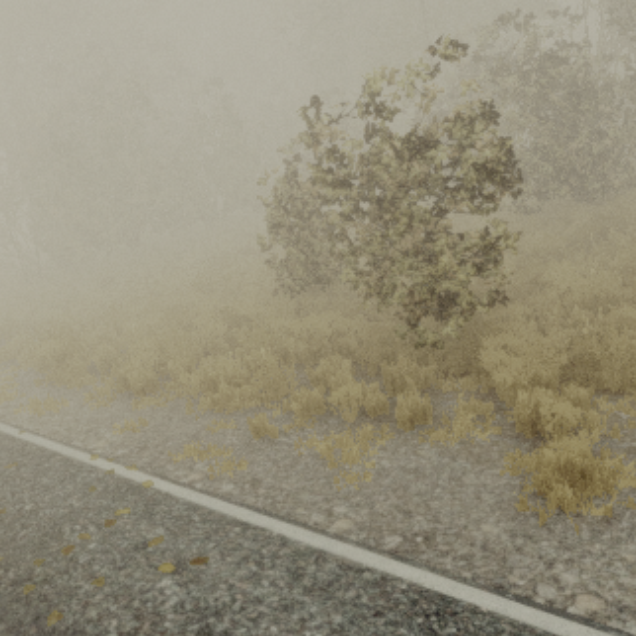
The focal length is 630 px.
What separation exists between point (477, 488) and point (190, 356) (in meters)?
5.42

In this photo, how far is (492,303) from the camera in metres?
7.94

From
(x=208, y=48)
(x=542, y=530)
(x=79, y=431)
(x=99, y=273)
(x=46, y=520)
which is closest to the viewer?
(x=542, y=530)

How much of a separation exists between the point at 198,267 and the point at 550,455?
569 inches

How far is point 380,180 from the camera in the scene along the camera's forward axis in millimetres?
7791

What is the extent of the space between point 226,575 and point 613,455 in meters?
3.61

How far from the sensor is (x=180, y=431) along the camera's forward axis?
794 centimetres

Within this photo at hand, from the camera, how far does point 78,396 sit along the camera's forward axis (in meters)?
10.1

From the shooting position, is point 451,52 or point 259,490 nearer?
point 259,490

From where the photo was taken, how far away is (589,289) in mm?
9523

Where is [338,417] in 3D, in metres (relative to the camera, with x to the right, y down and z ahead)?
(0.22, 1.23, 7.56)

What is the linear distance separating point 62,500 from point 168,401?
117 inches

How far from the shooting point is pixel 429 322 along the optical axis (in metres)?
10.3

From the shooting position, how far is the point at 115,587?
4647mm

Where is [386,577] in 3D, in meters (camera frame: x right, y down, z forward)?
(0.47, 1.87, 4.41)

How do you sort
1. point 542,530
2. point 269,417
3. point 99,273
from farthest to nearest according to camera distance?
point 99,273 > point 269,417 > point 542,530

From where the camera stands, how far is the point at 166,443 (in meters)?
7.66

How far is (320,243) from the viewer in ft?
38.8

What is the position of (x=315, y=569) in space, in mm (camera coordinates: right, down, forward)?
(-36, 1900, 4595)

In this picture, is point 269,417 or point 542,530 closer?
point 542,530

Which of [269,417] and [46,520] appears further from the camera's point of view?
[269,417]

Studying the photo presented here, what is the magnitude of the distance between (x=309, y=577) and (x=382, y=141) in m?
4.95

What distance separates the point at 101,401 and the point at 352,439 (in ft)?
14.8
